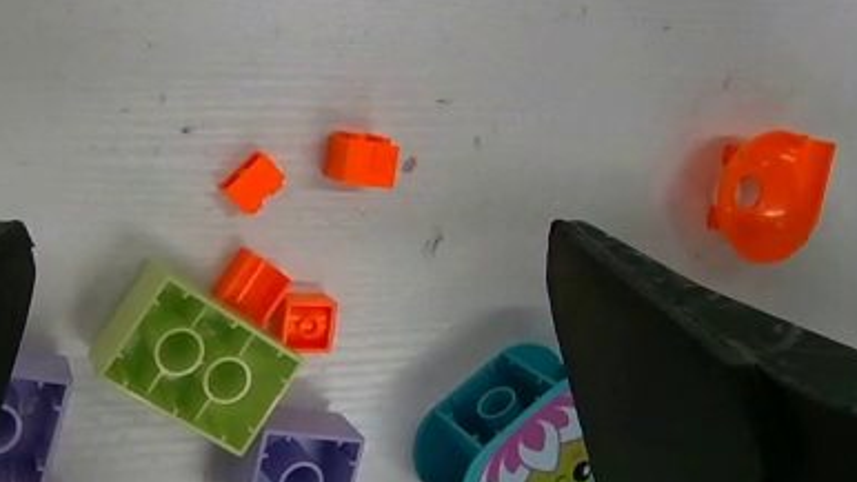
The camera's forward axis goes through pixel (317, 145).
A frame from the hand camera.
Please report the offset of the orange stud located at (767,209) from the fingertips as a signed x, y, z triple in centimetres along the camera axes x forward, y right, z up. (15.2, 16.3, -0.6)
